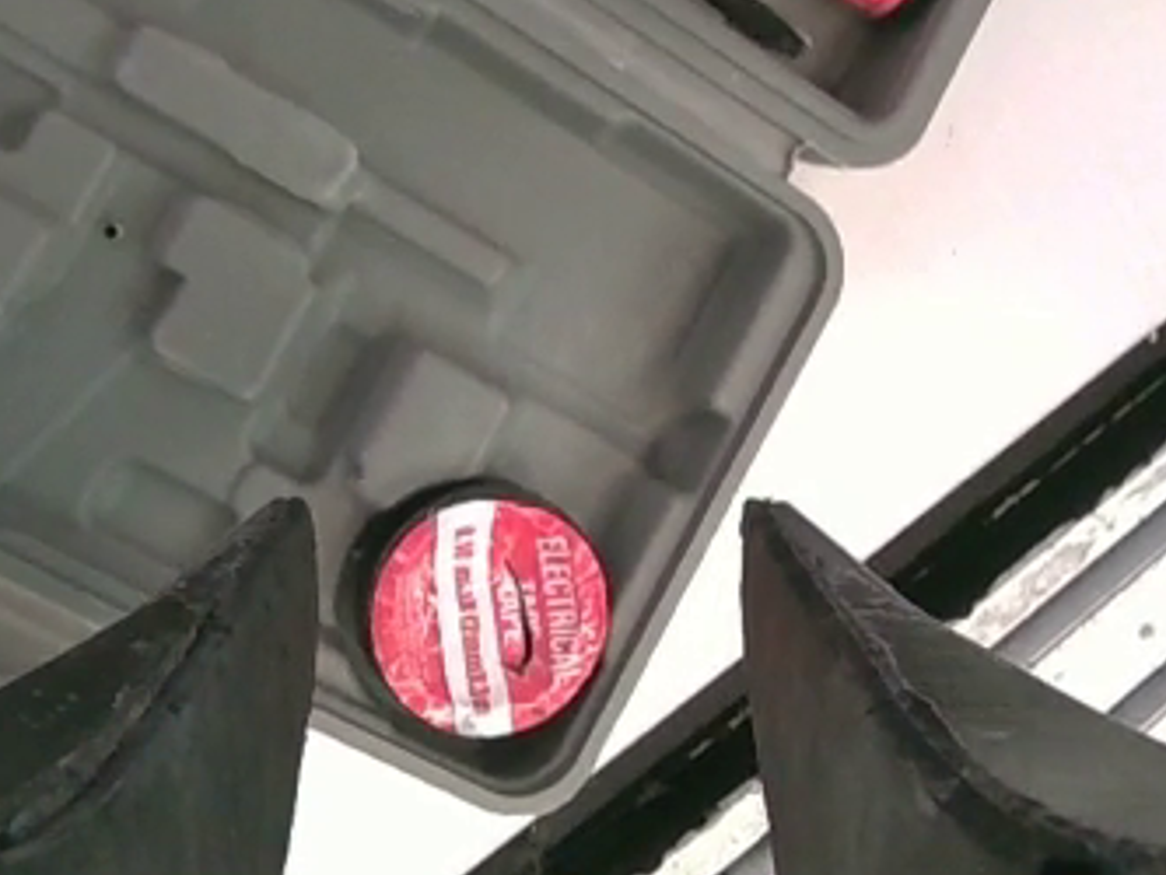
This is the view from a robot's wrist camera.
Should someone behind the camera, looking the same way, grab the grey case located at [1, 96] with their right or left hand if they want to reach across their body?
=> right
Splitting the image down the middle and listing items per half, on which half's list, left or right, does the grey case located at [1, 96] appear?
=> left
